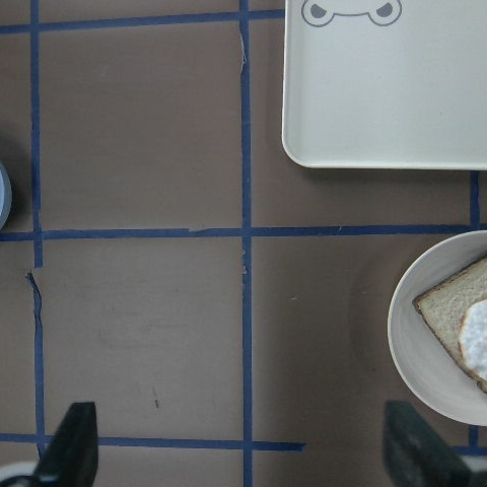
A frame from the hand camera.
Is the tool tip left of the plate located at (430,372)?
yes

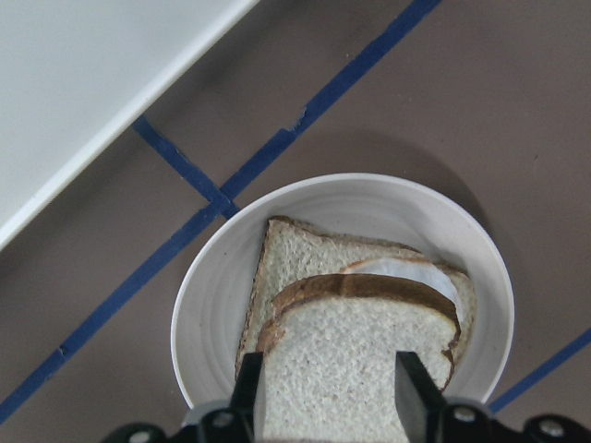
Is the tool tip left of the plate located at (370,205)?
yes

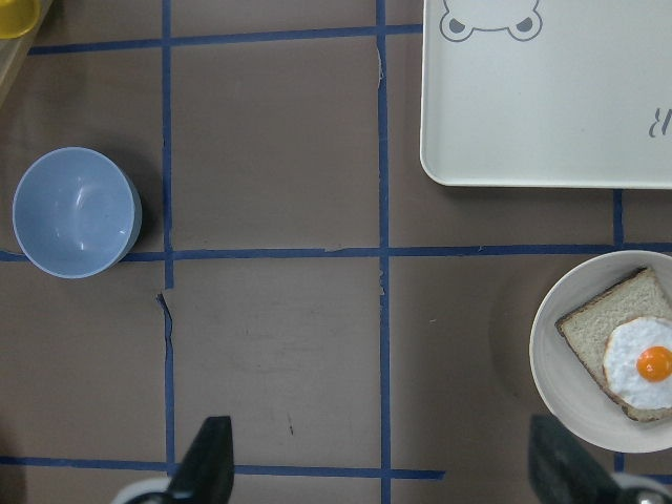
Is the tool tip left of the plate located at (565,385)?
yes

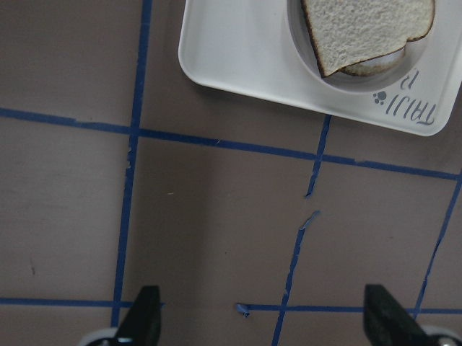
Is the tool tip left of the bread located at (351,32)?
yes

